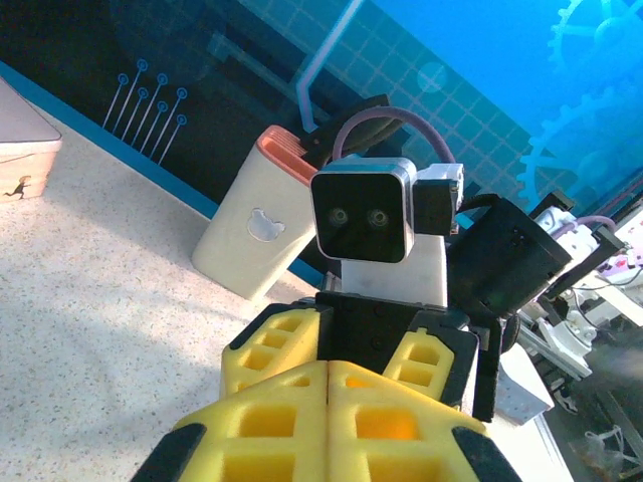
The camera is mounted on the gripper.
Report the depth value at the spot at pixel x=444, y=351. Answer: 136 mm
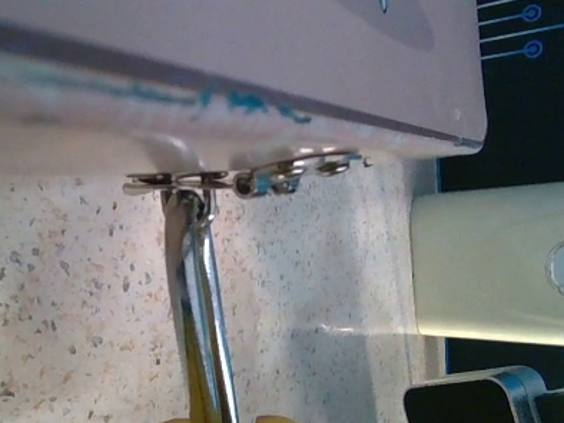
Report the depth value at the spot at pixel x=458, y=369. Answer: 644 mm
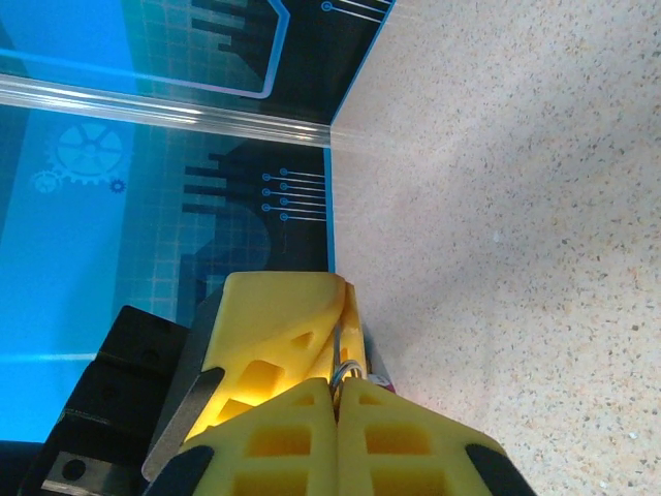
Report the depth value at the spot at pixel x=304, y=404. Answer: 80 mm
